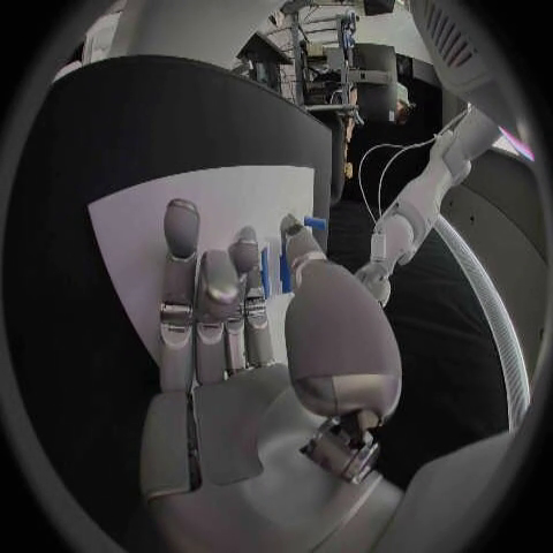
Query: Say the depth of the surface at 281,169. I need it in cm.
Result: It's roughly 19.2 cm from the lens.
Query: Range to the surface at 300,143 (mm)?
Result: That's 240 mm.
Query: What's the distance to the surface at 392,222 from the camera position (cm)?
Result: Estimated at 31.7 cm.
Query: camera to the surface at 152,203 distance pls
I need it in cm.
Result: I'd estimate 6.7 cm.
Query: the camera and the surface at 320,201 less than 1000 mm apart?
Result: yes
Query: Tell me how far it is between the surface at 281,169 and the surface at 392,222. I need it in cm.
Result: It comes to 32.1 cm.
